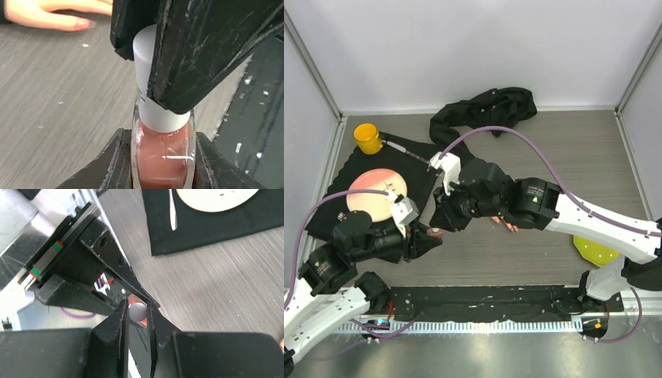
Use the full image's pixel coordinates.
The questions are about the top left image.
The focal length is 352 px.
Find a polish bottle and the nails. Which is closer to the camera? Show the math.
Polish bottle: pixel (162, 188), depth ≈ 11.0 cm
Nails: pixel (84, 25), depth ≈ 41.3 cm
Depths: 11.0 < 41.3
Closer to the camera: polish bottle
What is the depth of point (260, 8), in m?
0.079
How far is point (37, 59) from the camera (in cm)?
40.5
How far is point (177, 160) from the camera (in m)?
0.107
